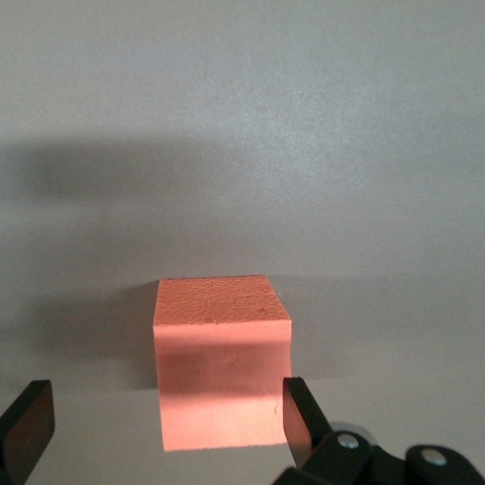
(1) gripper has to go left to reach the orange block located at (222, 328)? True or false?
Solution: False
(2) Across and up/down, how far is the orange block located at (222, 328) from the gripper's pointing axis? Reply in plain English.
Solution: The in-plane displacement from the gripper axis to the orange block located at (222, 328) amounts to 0.9 in right and 0.9 in up.
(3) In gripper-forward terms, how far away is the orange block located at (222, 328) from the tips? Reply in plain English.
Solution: The gripper's remaining advance to be level with the orange block located at (222, 328) is 0.3 in.
